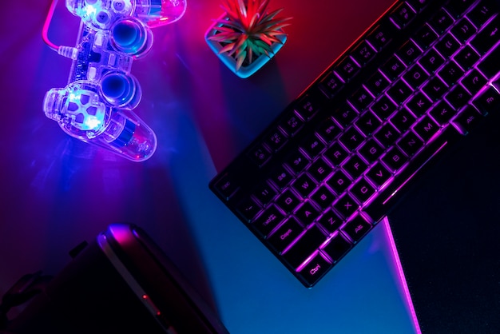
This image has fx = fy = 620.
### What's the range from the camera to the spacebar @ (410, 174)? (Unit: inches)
Somewhere near 20 inches.

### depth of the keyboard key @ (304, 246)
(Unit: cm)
About 50 centimeters.

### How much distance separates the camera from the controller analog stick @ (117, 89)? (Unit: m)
I'd estimate 0.49 meters.

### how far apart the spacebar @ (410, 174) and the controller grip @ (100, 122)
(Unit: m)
Just about 0.26 meters.

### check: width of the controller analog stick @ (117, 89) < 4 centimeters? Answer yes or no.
Yes.

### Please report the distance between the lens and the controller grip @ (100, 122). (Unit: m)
That's 0.50 meters.

